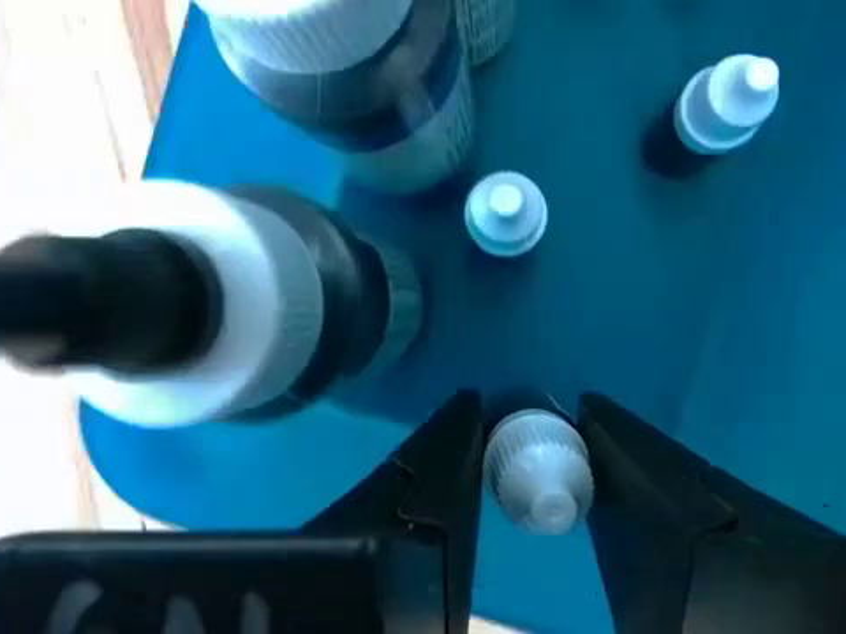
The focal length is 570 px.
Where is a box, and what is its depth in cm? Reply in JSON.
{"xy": [838, 302], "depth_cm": 15.0}
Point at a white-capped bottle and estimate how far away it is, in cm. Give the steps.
Location: (536, 474)
Endpoints: (511, 415), (568, 530)
Apparent span = sqrt((568 - 511)^2 + (530 - 415)^2) = 128 px
True span: about 2.1 cm
Distance from the camera = focal length * true span / apparent span = 570 * 2.1 / 128 = 9.4 cm
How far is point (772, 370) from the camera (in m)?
0.15
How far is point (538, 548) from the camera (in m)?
0.15
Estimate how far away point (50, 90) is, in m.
0.16
